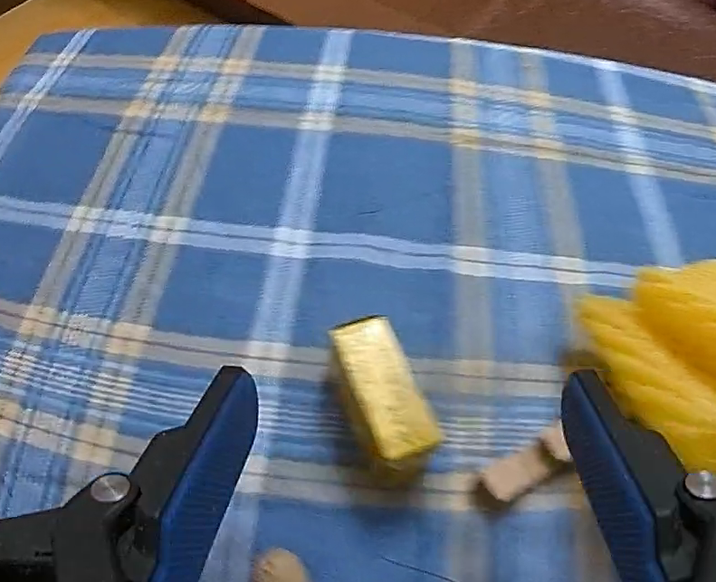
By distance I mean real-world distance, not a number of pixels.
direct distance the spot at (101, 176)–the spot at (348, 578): 17.8 cm
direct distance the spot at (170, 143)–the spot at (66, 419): 12.4 cm
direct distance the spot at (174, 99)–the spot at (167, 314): 11.6 cm
